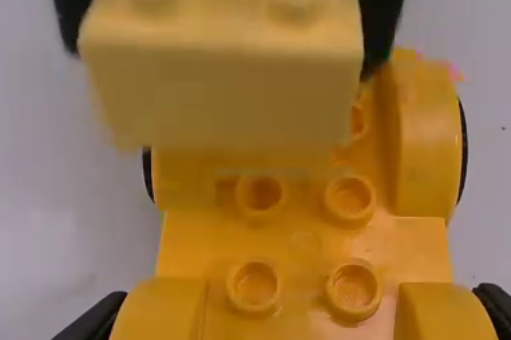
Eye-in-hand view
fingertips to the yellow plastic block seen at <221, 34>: 5.7 centimetres
